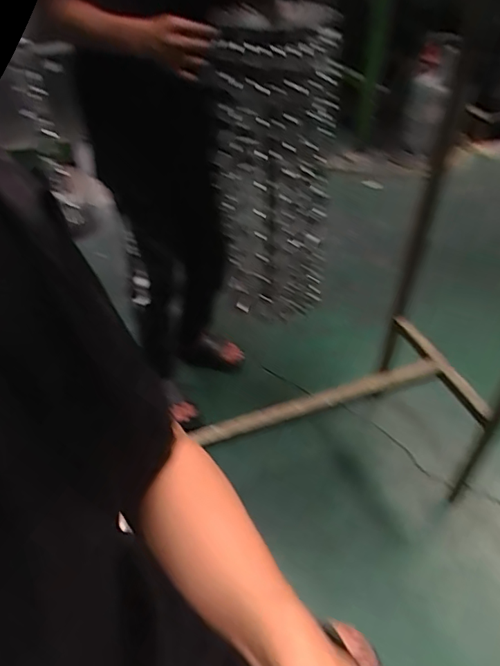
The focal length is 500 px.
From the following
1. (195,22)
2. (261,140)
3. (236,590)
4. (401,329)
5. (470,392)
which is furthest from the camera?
(401,329)

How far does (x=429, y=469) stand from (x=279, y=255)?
0.755 m

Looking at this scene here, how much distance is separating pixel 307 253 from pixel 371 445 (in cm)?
65.7

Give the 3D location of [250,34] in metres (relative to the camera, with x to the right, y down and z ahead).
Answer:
(0.000, -0.466, 0.778)

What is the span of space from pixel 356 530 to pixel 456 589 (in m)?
0.312

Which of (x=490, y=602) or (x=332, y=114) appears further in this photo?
(x=490, y=602)

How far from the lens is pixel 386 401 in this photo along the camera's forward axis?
1.460 m

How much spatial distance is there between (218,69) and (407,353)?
120.6 centimetres

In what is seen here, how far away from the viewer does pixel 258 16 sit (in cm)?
78.6

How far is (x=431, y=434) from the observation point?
54.44 inches

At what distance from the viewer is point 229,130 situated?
0.874 meters

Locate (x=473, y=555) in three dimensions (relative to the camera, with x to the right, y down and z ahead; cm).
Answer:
(55.5, 55.4, 124.3)

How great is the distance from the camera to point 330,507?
1.196 meters

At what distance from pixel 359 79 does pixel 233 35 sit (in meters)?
1.503

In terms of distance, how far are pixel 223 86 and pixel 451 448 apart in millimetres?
1069

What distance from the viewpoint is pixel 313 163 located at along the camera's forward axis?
915mm

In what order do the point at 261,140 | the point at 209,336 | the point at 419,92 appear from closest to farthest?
the point at 261,140, the point at 209,336, the point at 419,92

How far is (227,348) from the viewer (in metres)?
1.578

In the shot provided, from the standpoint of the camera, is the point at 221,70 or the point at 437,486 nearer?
the point at 221,70

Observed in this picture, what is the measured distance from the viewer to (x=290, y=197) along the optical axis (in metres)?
0.968

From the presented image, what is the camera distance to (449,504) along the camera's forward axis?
1.320 m

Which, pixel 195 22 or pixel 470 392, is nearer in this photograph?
pixel 195 22

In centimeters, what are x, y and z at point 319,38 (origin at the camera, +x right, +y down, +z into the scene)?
(11.1, -46.9, 79.3)
